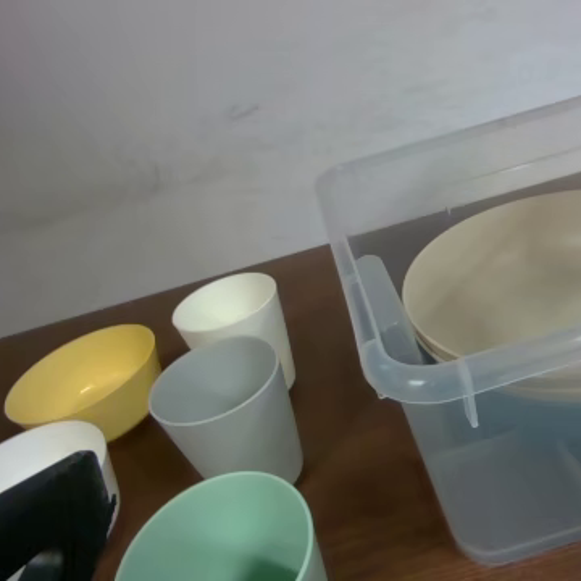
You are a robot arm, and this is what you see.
Query: If you push the teal cup located at (229, 533) sideways from its right side, as seen from the camera, does it move toward the gripper or away from the gripper?
Result: Away from the gripper.
Query: Is the gripper's horizontal pixel coordinate larger or smaller than the teal cup located at (229, 533)'s, when x is measured from the right edge of the camera image?
Result: Smaller.
